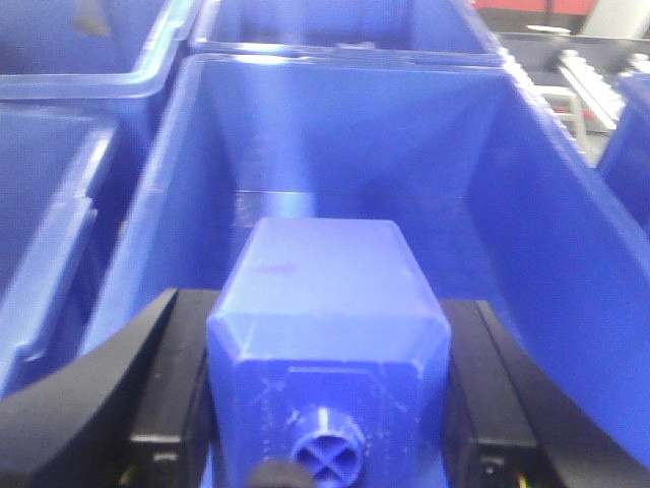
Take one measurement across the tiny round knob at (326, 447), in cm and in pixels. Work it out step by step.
True size ≈ 1.1 cm
Opposite edges: (294, 445), (363, 450)
Apparent size = √((363 − 294)² + (450 − 445)²) = 69 px
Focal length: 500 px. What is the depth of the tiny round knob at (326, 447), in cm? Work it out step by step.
Distance = focal length × true size ÷ apparent size = 500 × 1.1 ÷ 69 = 8.0 cm
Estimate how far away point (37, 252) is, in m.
0.306
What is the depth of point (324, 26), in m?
0.937
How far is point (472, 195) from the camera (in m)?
0.581
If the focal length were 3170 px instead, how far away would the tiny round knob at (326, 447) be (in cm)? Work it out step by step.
Distance = focal length × true size ÷ apparent size = 3170 × 1.1 ÷ 69 = 50.5 cm
